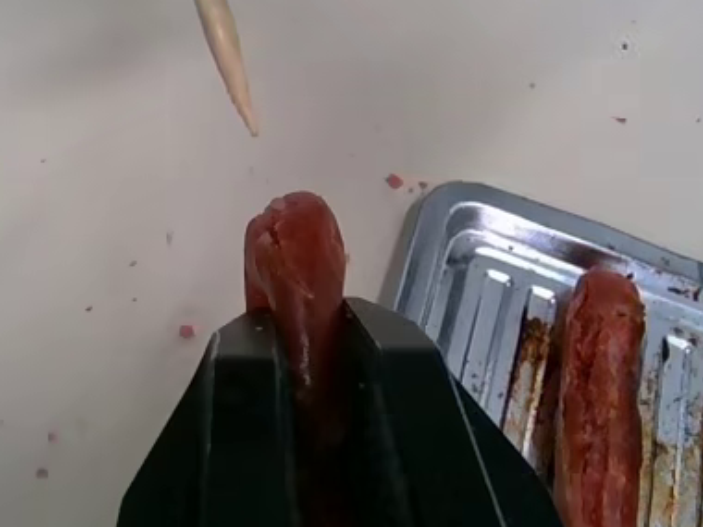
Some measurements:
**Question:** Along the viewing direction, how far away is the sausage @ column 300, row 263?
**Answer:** About 9.0 centimeters.

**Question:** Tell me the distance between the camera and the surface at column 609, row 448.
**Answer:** About 17.0 centimeters.

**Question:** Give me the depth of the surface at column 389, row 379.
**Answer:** About 7.2 centimeters.

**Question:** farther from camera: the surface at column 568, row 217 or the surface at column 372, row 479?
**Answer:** The surface at column 568, row 217.

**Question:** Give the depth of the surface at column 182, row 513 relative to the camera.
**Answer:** About 6.2 centimeters.

